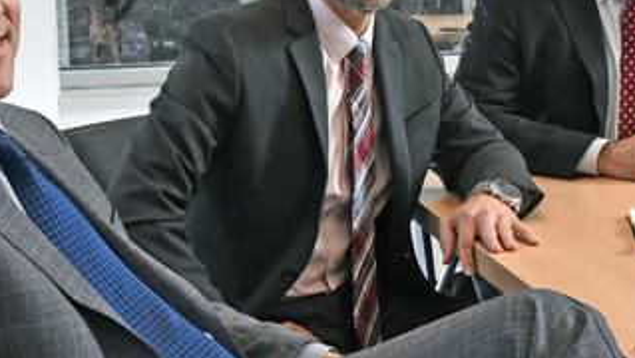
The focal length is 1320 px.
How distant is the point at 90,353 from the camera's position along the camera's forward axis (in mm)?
1488

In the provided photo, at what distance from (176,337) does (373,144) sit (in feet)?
3.07

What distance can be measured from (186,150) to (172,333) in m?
0.71

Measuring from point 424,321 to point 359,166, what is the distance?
0.33 m

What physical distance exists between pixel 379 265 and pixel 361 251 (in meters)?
0.08

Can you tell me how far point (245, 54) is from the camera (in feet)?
7.90

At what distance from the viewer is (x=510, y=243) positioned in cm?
215

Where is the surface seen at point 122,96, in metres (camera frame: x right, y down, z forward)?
(-0.67, -0.28, 4.51)

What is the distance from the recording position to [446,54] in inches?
189

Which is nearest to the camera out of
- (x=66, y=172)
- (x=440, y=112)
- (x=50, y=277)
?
(x=50, y=277)

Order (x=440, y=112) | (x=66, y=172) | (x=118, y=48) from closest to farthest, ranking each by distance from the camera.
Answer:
1. (x=66, y=172)
2. (x=440, y=112)
3. (x=118, y=48)

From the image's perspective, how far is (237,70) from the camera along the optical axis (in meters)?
2.38

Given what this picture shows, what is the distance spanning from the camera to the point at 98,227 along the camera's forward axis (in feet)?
5.76

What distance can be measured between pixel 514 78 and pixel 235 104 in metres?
0.87

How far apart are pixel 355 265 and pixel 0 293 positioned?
1151 mm

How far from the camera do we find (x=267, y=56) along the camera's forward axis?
243 cm

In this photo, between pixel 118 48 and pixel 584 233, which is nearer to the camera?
pixel 584 233

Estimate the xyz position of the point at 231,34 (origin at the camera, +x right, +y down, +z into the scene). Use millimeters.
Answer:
(-158, -265, 2420)

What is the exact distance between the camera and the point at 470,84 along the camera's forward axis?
119 inches

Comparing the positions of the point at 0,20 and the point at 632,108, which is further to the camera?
the point at 632,108

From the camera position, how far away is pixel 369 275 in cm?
252

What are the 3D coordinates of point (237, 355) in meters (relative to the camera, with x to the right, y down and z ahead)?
(-0.11, 0.24, 1.79)

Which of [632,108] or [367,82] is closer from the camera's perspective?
[367,82]
